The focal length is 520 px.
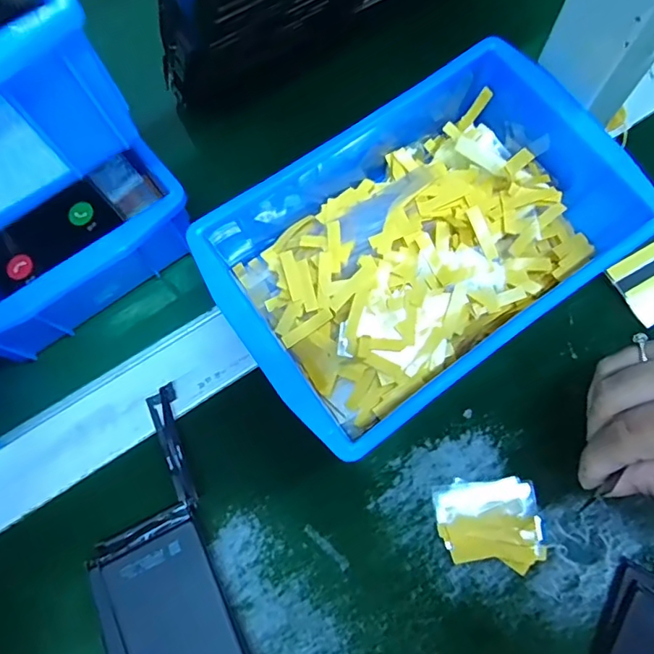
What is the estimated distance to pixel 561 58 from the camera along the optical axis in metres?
0.244

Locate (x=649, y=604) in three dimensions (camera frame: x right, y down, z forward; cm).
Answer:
(15.3, 13.0, 24.4)

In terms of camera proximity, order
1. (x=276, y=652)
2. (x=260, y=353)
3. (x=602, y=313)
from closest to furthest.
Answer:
(x=260, y=353) → (x=276, y=652) → (x=602, y=313)

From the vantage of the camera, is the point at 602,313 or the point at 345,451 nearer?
the point at 345,451

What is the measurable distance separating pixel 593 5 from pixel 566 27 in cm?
2.0

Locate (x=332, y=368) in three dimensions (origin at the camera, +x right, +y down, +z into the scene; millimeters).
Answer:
(4, 20, 268)

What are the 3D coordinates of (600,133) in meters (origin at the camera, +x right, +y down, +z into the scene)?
(0.138, -0.098, 0.247)

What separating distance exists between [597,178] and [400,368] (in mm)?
140

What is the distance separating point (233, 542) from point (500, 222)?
21.5 cm

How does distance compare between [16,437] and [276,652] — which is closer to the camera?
[276,652]

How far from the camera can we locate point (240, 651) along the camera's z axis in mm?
244

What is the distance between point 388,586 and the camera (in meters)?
0.260

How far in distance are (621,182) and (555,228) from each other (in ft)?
0.153

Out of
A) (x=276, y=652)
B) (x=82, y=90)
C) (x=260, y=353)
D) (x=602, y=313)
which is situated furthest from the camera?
(x=602, y=313)

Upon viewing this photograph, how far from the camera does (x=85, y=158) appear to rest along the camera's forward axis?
214 millimetres

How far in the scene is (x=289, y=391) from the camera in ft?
0.741

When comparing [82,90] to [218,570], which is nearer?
[82,90]

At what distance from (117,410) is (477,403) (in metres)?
0.197

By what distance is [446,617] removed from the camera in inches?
10.08

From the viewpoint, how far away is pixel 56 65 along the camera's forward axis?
7.11 inches

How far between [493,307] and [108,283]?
21.2cm

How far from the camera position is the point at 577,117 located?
24.8 cm

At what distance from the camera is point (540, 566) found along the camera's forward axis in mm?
258
